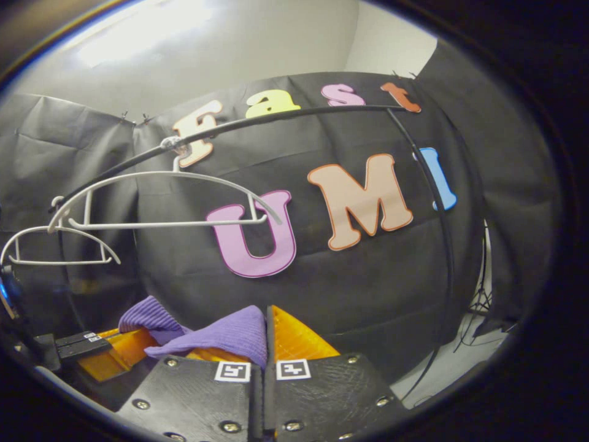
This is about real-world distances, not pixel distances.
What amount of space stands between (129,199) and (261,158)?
0.539 meters

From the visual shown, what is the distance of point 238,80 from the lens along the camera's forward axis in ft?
2.646

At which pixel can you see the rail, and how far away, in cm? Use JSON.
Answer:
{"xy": [265, 120], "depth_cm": 30.4}

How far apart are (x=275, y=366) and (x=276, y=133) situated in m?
0.771

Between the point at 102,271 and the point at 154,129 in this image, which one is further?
the point at 154,129

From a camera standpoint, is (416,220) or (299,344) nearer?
(299,344)

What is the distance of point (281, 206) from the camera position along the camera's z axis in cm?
62.6

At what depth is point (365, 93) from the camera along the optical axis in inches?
29.56

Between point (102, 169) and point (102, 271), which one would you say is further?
point (102, 169)

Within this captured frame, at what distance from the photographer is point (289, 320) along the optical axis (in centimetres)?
11.8

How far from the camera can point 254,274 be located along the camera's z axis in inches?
23.56

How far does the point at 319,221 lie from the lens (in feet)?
2.023

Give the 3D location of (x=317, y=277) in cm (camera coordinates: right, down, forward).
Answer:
(7.7, 20.1, 59.1)

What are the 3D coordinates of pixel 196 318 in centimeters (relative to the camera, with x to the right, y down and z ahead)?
(-32.6, 39.2, 54.0)

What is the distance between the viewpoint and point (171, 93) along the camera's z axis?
735mm

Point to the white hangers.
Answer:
(56, 248)

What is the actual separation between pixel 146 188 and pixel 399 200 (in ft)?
3.262

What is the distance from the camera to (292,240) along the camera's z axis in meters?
0.614

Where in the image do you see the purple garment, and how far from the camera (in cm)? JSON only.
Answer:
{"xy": [231, 335], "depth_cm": 8.8}

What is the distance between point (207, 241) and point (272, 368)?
0.612 m
